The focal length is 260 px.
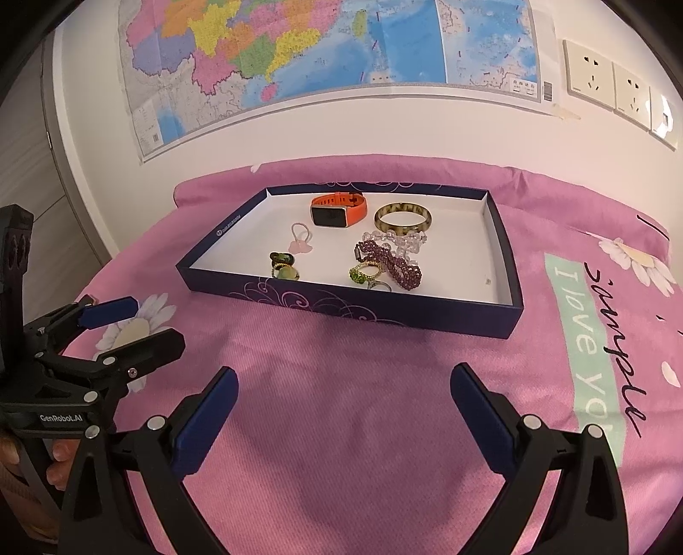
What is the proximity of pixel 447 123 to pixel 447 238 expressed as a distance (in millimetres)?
189

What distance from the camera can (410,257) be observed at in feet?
0.744

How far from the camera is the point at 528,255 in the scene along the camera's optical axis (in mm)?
207

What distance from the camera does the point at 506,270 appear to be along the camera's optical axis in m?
0.174

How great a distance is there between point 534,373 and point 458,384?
7.9 cm

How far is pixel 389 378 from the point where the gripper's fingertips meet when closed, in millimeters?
36

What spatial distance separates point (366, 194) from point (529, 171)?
24.4 cm

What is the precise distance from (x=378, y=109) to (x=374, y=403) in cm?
36.8

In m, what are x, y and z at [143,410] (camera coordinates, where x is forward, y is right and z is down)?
(0.145, -0.155, 0.089)

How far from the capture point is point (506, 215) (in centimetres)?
25.6

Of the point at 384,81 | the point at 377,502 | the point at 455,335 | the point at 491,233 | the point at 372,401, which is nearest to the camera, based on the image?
the point at 377,502

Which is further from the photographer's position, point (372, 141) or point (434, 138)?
point (372, 141)

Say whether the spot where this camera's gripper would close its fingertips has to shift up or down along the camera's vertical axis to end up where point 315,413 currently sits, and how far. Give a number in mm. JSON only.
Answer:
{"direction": "down", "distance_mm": 32}

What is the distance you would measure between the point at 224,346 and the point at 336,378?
92mm

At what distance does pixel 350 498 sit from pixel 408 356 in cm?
9.2

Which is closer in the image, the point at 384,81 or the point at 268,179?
the point at 384,81

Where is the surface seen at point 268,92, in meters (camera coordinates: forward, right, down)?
(0.326, -0.124, -0.338)

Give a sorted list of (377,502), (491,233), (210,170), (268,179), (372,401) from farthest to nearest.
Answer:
(210,170), (268,179), (491,233), (372,401), (377,502)

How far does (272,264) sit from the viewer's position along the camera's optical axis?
24.2cm

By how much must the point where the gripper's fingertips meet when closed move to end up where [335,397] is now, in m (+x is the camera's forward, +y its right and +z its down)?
(0.016, -0.005, 0.023)

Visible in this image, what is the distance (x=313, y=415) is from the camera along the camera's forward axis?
13.9cm

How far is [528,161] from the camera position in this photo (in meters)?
0.265

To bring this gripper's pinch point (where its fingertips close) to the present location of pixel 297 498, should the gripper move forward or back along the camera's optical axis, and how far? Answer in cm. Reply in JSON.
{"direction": "back", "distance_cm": 2.6}

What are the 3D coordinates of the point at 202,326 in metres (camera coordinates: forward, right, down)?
(0.204, -0.122, 0.027)

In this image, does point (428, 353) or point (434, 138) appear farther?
point (434, 138)

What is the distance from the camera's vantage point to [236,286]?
0.208 m

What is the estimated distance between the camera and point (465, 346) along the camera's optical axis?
15.5cm
